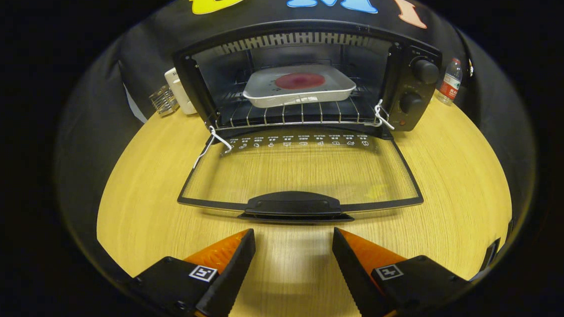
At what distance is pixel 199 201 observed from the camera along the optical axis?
0.475 ft

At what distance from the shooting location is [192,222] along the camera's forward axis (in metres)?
0.178

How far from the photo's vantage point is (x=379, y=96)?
17.9 cm

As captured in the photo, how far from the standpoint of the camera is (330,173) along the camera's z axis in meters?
0.195

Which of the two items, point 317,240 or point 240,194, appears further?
point 240,194

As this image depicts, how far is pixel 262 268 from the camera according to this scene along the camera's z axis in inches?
5.30

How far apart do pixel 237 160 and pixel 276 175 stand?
65mm

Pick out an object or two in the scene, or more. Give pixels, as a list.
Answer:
- food (299, 80)
- small clear holder (163, 100)
- shallow grey tray (265, 88)
- black toaster oven (423, 48)
- wire rack (297, 115)
- small plastic bottle (450, 81)

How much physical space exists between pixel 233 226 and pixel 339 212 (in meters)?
0.121

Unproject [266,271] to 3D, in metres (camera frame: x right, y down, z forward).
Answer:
(-0.020, 0.135, 0.133)

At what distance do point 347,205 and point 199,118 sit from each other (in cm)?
35.6

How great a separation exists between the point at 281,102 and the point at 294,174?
0.108 m

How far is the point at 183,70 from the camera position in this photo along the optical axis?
0.147 meters

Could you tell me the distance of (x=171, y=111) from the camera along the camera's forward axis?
39.9 centimetres

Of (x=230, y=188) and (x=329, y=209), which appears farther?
(x=230, y=188)

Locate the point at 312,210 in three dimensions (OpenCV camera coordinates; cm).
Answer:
(2.5, 4.9, 12.7)

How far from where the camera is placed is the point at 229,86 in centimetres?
26.3

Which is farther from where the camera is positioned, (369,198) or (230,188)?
(230,188)
